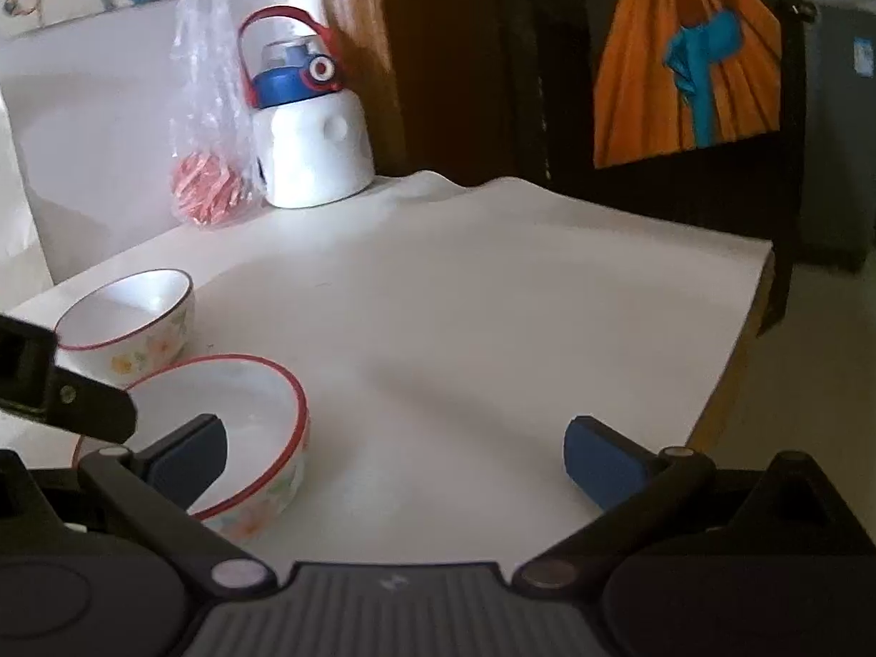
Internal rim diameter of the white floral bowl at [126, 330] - 8.5 cm
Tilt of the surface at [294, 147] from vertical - 2°
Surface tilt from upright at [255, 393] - 17°
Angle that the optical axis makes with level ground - 32°
